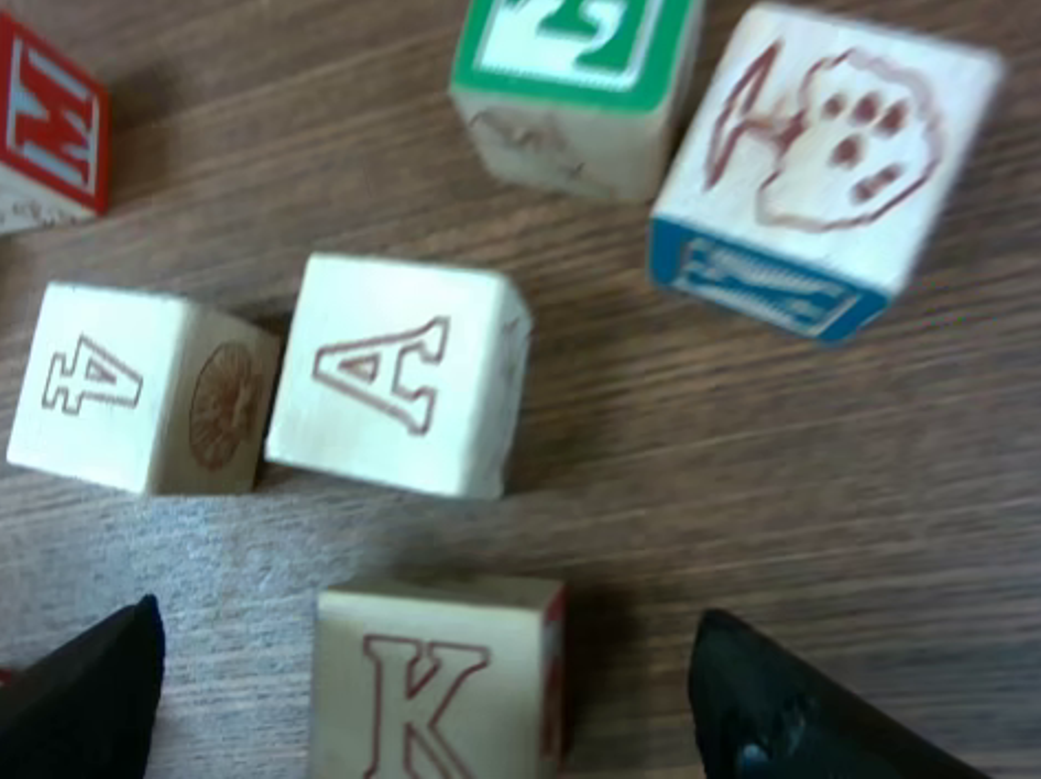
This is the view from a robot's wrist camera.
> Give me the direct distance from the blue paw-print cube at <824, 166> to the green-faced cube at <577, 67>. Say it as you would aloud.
three centimetres
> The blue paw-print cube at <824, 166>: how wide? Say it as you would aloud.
three centimetres
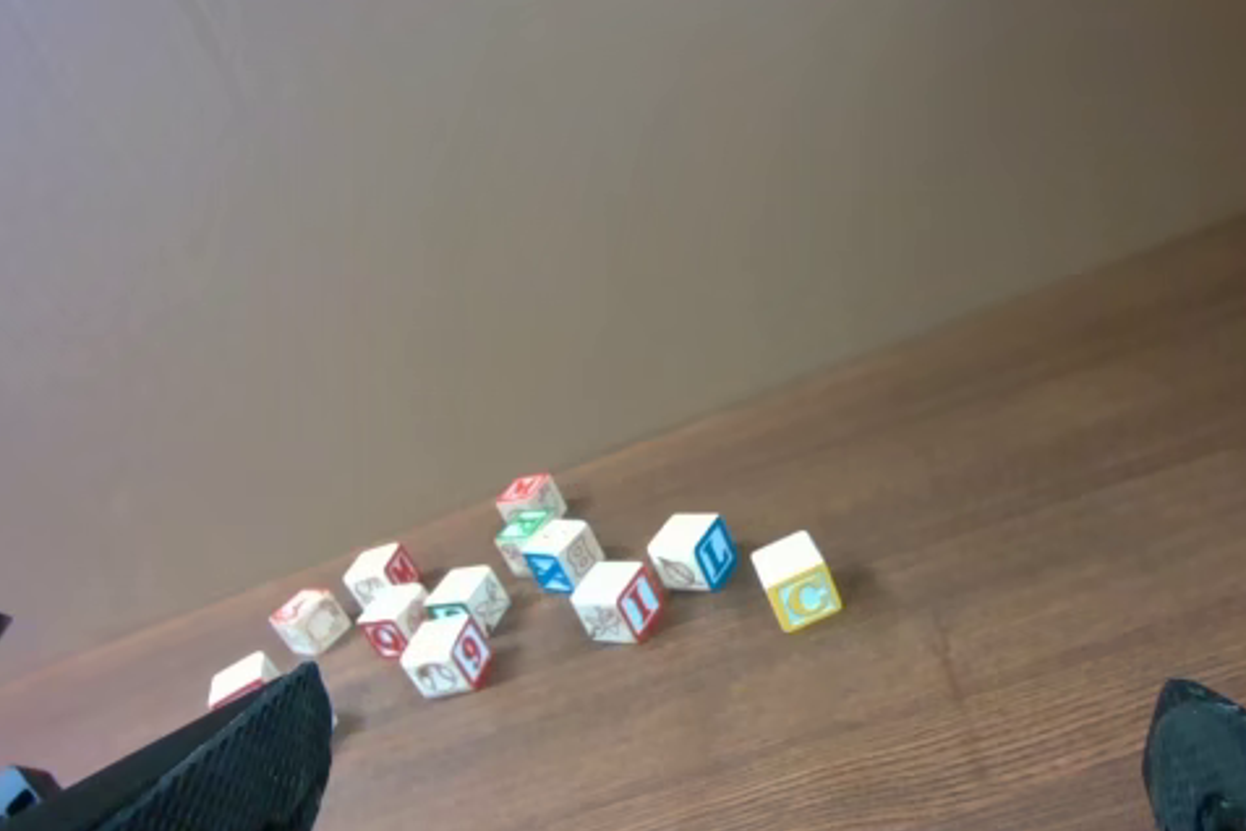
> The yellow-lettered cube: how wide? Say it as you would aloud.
three centimetres
